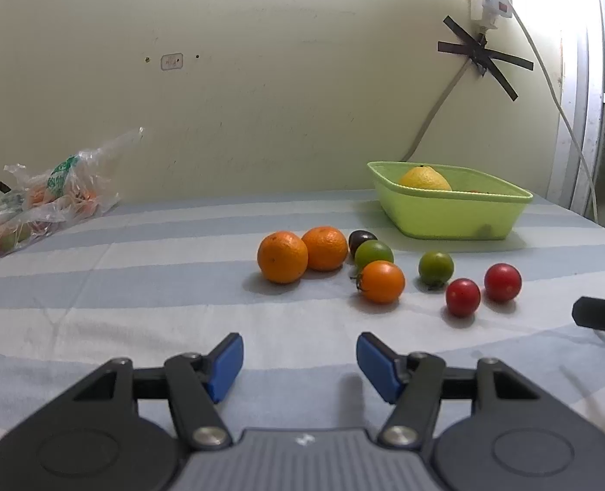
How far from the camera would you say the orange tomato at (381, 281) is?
8.1 inches
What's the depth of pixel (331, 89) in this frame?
17.5 inches
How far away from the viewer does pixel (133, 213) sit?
16.4 inches
